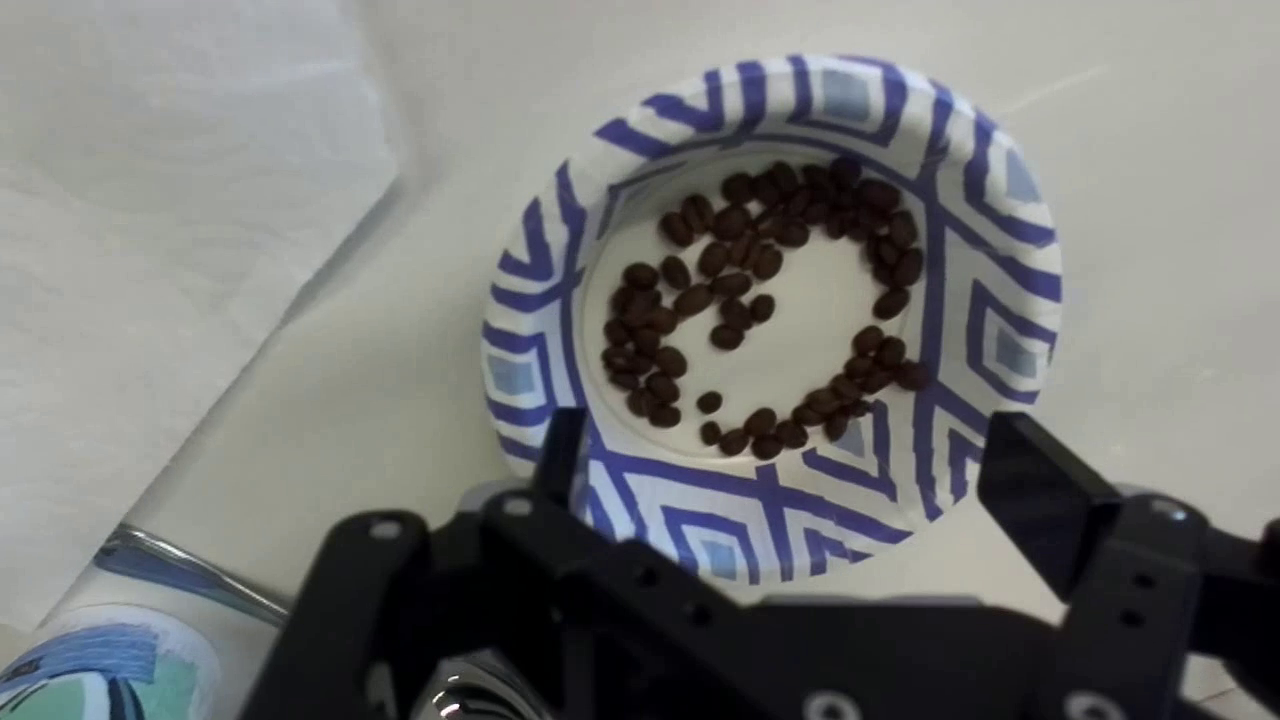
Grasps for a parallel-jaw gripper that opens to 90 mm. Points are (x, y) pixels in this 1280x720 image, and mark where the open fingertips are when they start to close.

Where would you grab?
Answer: [[723, 348], [911, 46]]

